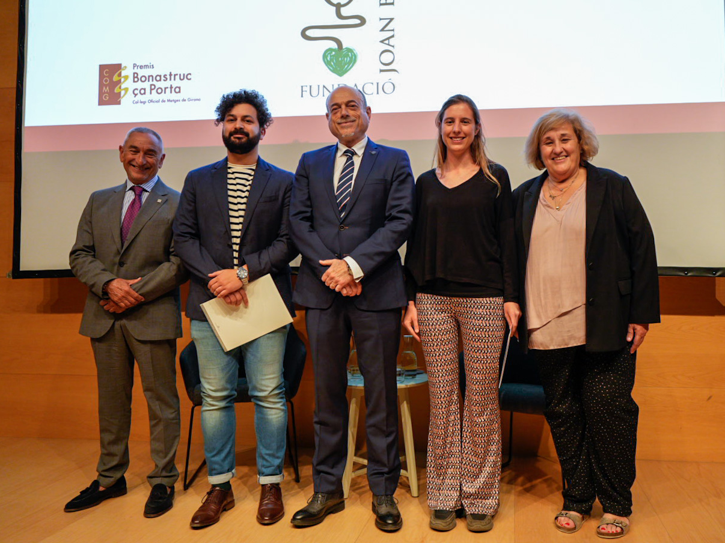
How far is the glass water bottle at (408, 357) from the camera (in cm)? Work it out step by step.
Edges: (406, 334), (409, 376)
Physical span ~ 21.2 cm
Span in the image = sqrt((409 - 406)**2 + (376 - 334)**2) = 42 px
Focal length ~ 580 px
Depth = focal length * physical span / span in the image = 580 * 21.2 / 42 = 292.8 cm
